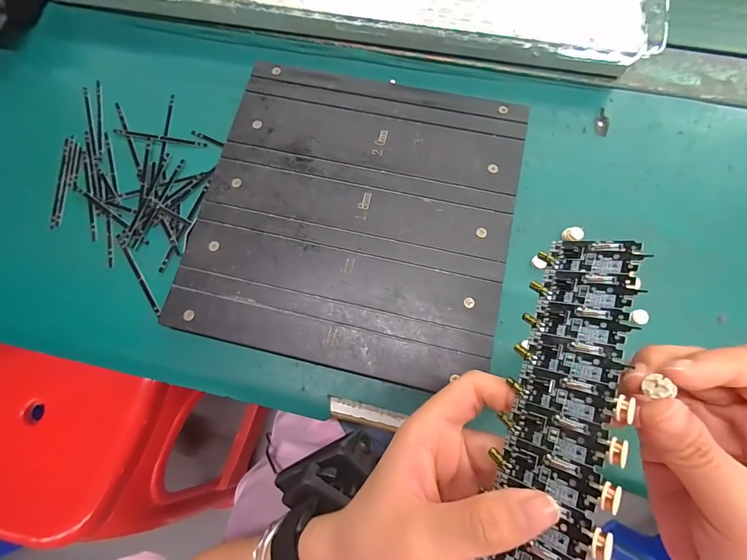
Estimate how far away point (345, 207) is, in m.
0.266
